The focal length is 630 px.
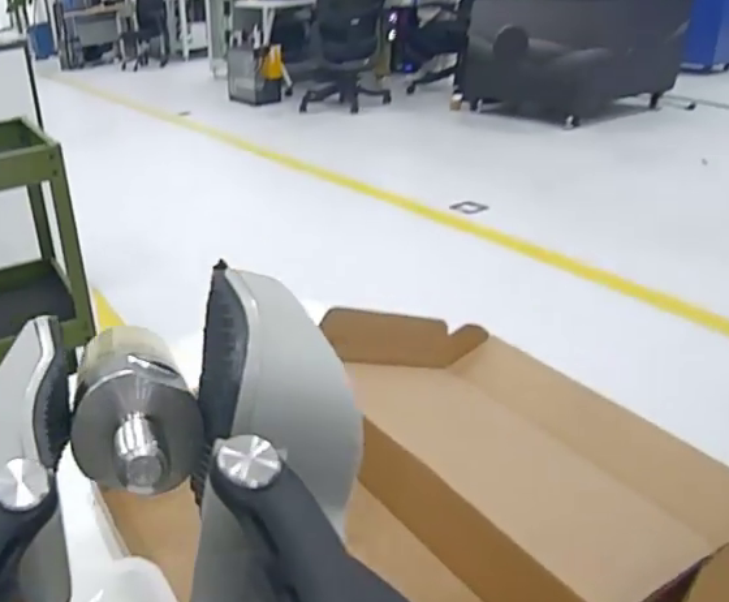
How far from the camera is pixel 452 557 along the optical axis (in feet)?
1.51

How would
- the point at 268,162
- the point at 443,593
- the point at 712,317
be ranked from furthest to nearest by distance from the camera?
the point at 268,162, the point at 712,317, the point at 443,593

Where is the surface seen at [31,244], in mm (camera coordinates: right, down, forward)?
(-1086, -197, 1864)

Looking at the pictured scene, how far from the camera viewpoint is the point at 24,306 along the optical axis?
1103mm

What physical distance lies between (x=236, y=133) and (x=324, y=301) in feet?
6.52

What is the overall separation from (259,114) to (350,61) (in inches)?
24.19

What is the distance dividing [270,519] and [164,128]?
4.00 meters

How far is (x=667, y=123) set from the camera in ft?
10.77

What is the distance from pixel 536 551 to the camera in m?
0.40

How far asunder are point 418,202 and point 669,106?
5.594 feet

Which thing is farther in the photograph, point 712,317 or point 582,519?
point 712,317

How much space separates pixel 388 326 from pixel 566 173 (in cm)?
232.8

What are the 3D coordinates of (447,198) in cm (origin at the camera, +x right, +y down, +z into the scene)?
(29.3, -39.0, 257.0)

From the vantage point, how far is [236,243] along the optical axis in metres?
2.27

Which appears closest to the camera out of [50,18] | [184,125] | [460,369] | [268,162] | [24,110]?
[460,369]

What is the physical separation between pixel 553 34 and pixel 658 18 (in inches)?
16.49

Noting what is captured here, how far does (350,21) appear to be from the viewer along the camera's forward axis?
12.266ft

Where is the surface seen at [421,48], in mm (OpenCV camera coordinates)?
(331, -1572, 4156)

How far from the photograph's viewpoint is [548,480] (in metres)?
0.53

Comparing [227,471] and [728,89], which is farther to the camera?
[728,89]

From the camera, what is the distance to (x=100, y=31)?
5.33 meters

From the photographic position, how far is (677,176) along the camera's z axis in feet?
8.88

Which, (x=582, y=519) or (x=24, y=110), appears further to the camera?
(x=24, y=110)
